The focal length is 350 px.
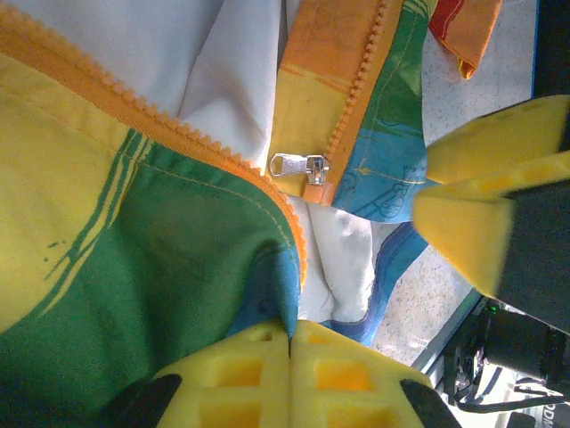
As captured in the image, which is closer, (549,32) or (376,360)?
(376,360)

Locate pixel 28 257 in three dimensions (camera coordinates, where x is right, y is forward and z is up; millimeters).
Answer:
(-66, 88, -11)

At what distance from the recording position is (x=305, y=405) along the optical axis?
2.22 inches

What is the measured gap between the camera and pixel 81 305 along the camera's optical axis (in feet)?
0.318

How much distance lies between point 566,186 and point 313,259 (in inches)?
3.83

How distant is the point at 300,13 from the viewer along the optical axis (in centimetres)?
13.2

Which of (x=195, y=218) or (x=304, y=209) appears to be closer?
(x=195, y=218)

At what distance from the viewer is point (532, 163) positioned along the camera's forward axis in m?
0.109

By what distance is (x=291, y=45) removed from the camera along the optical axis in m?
0.133

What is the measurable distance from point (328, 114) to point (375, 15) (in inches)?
1.61

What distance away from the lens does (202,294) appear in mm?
101

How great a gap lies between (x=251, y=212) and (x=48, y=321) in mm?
63

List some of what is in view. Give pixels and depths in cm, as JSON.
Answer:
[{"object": "small silver zipper slider", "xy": [300, 166], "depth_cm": 14.1}]

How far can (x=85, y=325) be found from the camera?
0.098m

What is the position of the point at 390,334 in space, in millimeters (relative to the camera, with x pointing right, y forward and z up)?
(74, 241, -84)

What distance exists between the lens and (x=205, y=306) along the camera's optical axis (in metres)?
0.100

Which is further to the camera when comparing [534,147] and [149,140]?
[534,147]

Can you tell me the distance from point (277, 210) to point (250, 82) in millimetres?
46
